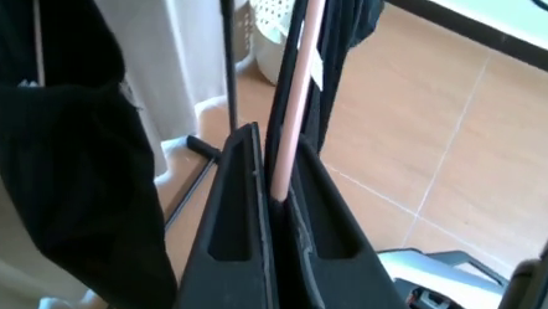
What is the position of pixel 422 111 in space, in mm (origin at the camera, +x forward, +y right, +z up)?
(1553, 549, 162)

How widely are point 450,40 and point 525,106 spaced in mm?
378

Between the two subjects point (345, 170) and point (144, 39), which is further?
point (345, 170)

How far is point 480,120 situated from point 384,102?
0.348 metres

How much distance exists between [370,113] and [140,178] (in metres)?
1.262

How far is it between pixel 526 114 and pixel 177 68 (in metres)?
1.291

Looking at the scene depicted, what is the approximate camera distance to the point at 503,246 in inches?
53.31

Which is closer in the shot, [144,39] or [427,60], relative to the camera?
[144,39]

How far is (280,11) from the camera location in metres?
1.484

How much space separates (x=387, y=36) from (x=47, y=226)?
165.7cm

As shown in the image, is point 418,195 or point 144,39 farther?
point 418,195

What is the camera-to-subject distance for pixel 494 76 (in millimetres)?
1628

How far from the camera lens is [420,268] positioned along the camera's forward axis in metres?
1.061

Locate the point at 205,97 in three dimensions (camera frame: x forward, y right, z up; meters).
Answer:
(1.438, -0.251, 0.206)

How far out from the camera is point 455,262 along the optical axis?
1101 millimetres

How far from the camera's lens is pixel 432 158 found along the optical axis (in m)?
1.473

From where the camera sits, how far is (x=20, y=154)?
0.256 meters

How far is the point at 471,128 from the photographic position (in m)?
1.530

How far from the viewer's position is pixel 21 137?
255 millimetres

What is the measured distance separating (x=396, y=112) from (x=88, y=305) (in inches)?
49.82

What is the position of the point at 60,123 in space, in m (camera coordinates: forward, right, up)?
(0.287, -0.160, 0.023)
